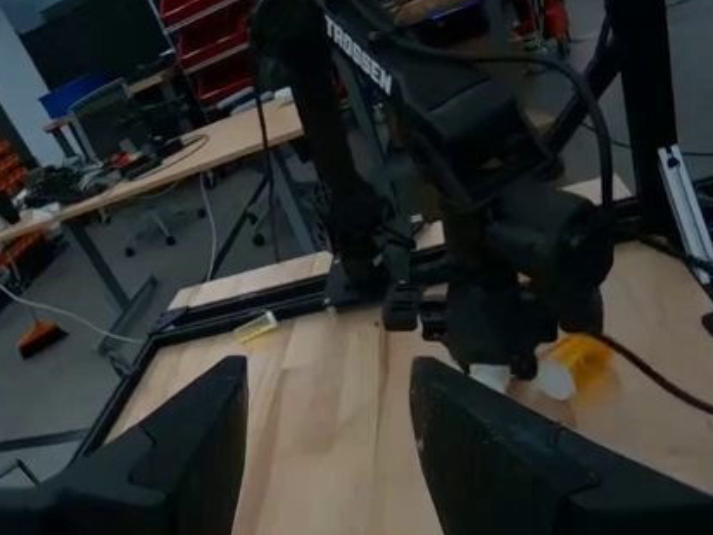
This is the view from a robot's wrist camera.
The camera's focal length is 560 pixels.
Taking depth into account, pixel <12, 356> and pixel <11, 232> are 1.1 meters apart.
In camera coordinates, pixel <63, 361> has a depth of 2.9 meters.
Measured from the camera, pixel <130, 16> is 4.3 meters away.
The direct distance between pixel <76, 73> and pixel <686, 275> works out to 5.0 meters.
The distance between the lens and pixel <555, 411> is 0.5 meters.
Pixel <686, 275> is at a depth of 0.6 meters.
